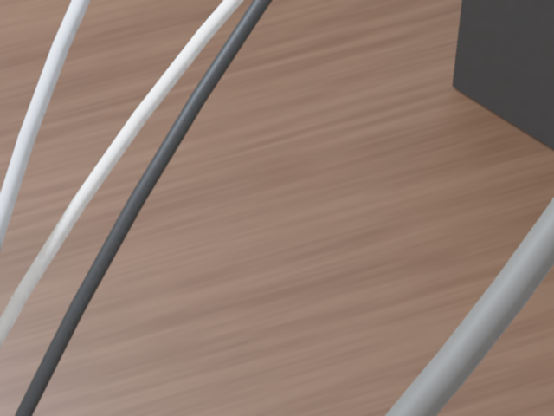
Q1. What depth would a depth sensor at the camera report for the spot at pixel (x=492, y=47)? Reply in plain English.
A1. It's roughly 32.1 inches from the lens.

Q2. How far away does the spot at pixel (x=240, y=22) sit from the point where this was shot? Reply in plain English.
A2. The depth is 20.4 inches.

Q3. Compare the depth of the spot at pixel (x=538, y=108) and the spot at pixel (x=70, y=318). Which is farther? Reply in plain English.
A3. It would be the spot at pixel (x=538, y=108).

